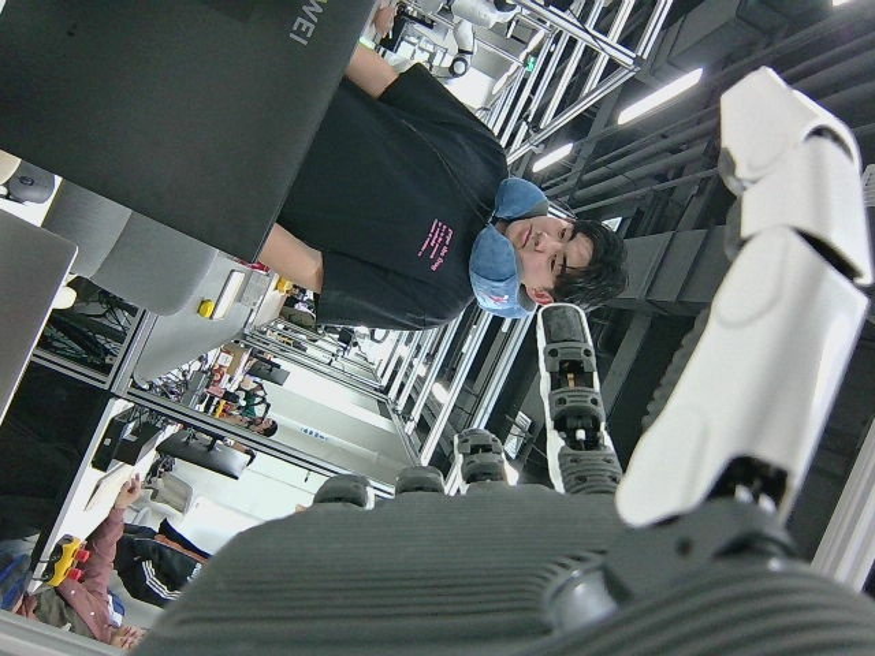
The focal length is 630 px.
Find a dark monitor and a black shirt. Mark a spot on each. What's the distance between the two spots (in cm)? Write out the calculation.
Dark monitor: pixel (178, 108), depth ≈ 60.2 cm
Black shirt: pixel (393, 192), depth ≈ 109.7 cm
Gap in the image plane ≈ 17.1 cm
Depth gap = 109.7 - 60.2 = 49.5 cm
Straight-line distance = √(gap in the image plane² + depth gap²) = √(17.1² + 49.5²) = 52.4 cm
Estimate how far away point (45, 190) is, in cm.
95.5
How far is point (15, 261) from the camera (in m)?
0.703
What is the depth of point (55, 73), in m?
0.596
